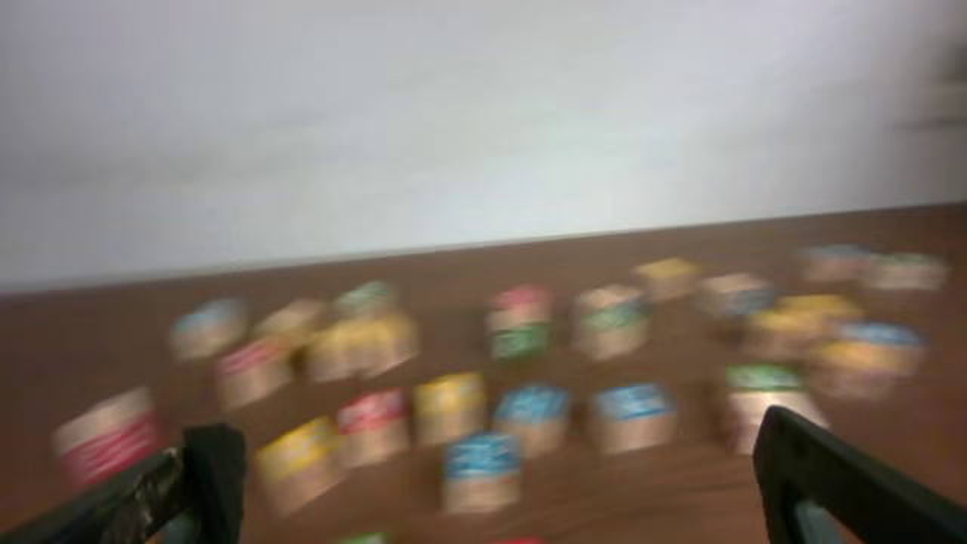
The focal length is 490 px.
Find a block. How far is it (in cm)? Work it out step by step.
Pixel: (481, 485)
Edge pixels: (481, 434), (481, 511)
Apparent size = 511 - 434 = 77 px
True size ≈ 4.4 cm
Depth = focal length * true size / apparent size = 490 * 4.4 / 77 = 28.0 cm
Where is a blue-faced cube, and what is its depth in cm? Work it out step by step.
Pixel: (532, 410)
Edge pixels: (531, 386), (531, 457)
Apparent size = 457 - 386 = 71 px
True size ≈ 4.8 cm
Depth = focal length * true size / apparent size = 490 * 4.8 / 71 = 33.1 cm
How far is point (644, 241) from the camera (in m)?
0.68
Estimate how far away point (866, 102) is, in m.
0.71
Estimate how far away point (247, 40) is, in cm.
49.5
